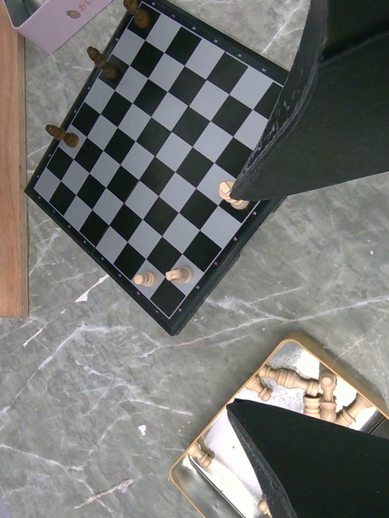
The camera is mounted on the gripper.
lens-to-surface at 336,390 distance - 0.324 m.
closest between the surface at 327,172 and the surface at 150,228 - The surface at 327,172.
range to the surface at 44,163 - 0.461 m.
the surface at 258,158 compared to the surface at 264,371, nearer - The surface at 258,158.
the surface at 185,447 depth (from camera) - 0.377 m.
